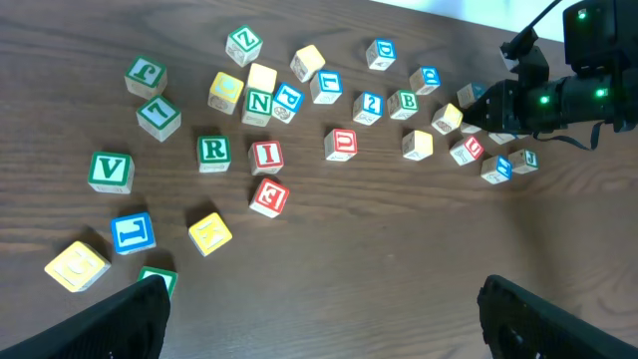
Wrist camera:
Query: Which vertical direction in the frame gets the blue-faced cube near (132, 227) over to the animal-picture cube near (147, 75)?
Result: up
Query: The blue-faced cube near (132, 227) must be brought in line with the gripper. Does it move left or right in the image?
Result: right
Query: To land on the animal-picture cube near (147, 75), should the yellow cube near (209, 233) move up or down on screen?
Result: up
